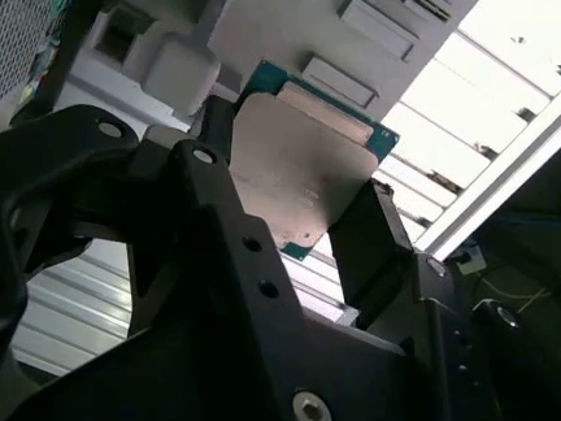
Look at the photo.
shallower of the spot at pixel (x=59, y=268) and the spot at pixel (x=392, y=216): spot at pixel (x=392, y=216)
depth to the spot at pixel (x=544, y=246) (centimetres): 147
closer to camera (the spot at pixel (x=462, y=3) vs the spot at pixel (x=16, y=304)): spot at pixel (x=16, y=304)
sensor-to-spot at pixel (x=498, y=250) distance (centimetres): 148
Euclidean distance the spot at pixel (x=238, y=68) to the spot at pixel (x=59, y=268) (centimetres): 27
